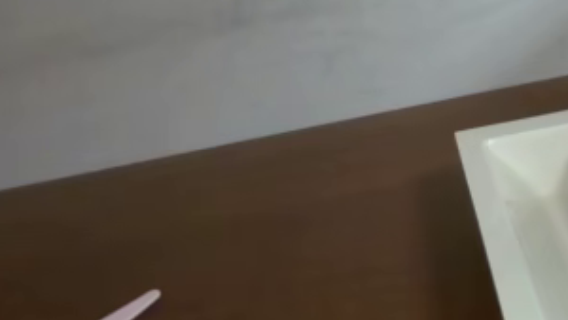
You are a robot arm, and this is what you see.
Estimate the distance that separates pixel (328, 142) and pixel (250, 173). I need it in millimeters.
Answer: approximately 78 mm
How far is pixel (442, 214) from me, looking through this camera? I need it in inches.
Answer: approximately 16.8 in
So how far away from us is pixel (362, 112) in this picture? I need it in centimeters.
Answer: approximately 62.1 cm
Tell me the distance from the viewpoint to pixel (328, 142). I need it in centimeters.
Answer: approximately 59.2 cm
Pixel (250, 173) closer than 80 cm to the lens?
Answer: yes
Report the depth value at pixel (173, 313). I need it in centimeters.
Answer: approximately 42.6 cm
